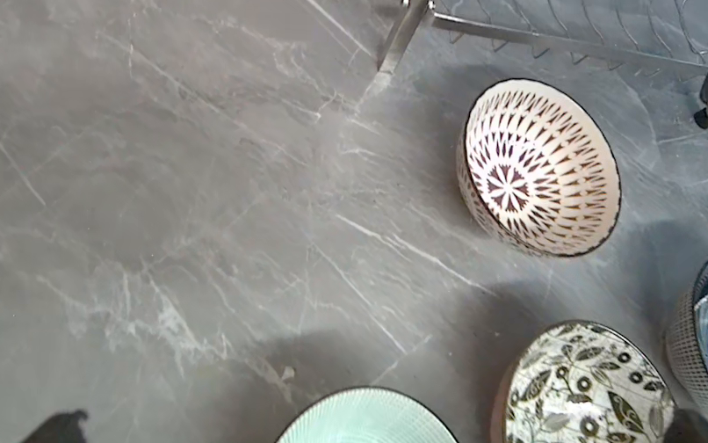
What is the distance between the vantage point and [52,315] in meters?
0.312

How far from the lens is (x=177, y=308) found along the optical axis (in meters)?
0.331

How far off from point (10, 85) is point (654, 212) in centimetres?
45.3

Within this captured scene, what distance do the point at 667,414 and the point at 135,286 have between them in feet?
0.981

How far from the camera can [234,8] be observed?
0.397m

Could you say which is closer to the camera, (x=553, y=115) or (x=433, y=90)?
(x=553, y=115)

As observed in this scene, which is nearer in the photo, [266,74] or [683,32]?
[266,74]

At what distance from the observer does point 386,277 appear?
0.373 m

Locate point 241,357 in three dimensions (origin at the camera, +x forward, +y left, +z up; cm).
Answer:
(33.5, 5.9, -6.4)

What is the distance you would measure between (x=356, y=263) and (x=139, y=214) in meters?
0.128

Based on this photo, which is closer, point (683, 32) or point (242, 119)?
point (242, 119)

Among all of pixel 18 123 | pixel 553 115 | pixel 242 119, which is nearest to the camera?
pixel 18 123

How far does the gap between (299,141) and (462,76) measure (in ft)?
0.470

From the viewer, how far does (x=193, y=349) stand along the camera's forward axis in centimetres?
32.8

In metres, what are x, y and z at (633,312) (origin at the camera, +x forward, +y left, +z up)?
(0.424, -0.197, -0.057)

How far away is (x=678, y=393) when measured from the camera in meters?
0.414

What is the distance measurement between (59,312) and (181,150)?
0.101 meters

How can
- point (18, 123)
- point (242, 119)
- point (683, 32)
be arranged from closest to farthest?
point (18, 123) → point (242, 119) → point (683, 32)

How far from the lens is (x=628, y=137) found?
474 mm

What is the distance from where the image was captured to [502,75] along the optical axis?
17.88 inches

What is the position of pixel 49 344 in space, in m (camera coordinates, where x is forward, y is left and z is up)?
(0.309, 0.147, -0.053)

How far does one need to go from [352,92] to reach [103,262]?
18.5 cm

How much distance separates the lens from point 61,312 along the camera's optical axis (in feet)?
1.030
